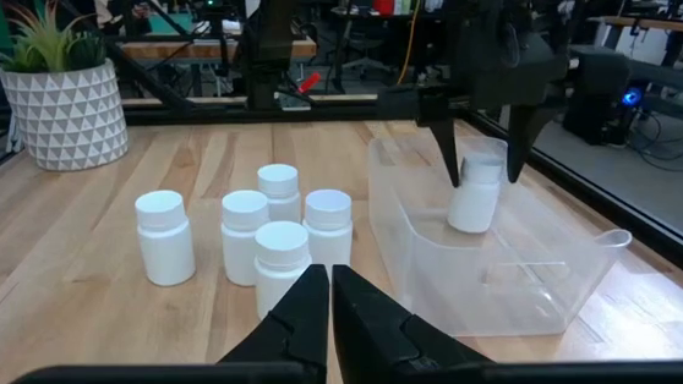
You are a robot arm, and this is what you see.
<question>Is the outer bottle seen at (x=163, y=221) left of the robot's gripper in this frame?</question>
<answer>Yes</answer>
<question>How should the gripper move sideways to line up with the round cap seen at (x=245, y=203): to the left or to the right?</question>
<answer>left</answer>
